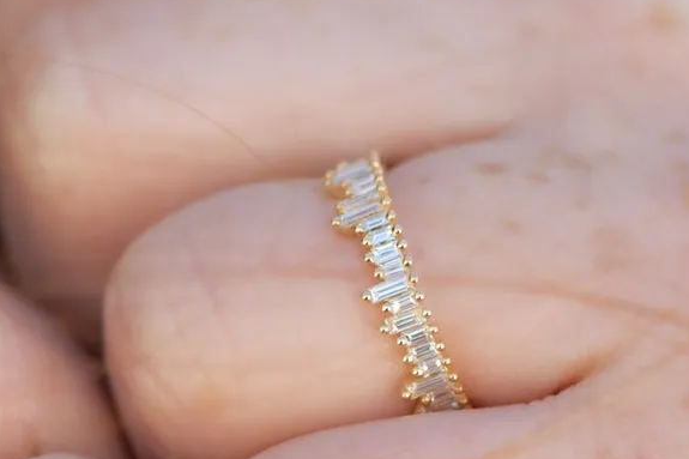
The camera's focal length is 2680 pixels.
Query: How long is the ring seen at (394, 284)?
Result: 0.7 inches
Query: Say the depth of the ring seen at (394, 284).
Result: 7.1 inches
